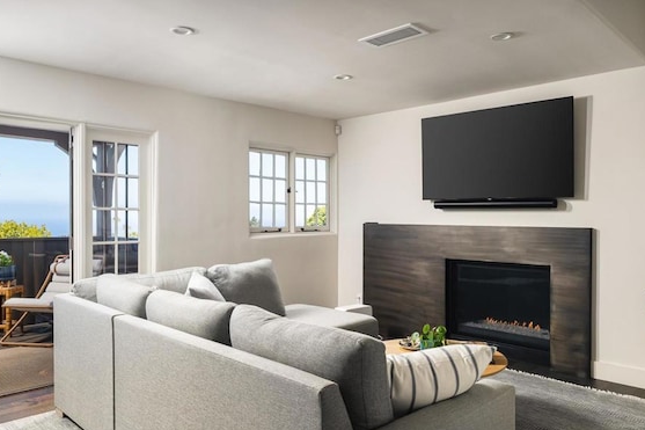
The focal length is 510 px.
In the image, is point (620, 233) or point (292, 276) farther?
point (292, 276)

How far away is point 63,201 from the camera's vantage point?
23.9 ft

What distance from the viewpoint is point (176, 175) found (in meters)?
4.75

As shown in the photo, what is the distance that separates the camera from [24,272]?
640 centimetres

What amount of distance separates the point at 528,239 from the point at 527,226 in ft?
0.39

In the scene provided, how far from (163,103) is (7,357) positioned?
272 centimetres

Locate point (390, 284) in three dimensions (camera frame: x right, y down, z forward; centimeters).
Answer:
(75, 76, 557)

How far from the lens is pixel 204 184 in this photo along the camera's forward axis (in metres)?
4.96

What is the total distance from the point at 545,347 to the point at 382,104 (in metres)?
2.83

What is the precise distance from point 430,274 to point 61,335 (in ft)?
11.2

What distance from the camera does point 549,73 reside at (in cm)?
414

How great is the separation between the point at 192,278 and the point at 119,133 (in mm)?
1801

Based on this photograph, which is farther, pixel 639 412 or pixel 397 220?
pixel 397 220

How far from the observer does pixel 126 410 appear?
8.12 feet

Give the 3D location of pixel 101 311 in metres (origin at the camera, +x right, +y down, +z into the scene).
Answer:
(-1.21, 0.53, 2.78)

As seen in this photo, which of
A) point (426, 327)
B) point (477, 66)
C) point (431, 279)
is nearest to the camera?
point (426, 327)

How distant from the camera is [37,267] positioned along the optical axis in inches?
255

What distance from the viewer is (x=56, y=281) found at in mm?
5848

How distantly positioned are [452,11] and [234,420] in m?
2.39

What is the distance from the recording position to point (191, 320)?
2.31 metres

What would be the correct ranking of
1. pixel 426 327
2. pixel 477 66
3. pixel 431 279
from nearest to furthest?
pixel 426 327 → pixel 477 66 → pixel 431 279

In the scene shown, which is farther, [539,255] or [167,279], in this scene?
[539,255]

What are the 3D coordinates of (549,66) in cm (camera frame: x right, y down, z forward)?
(176, -115, 394)
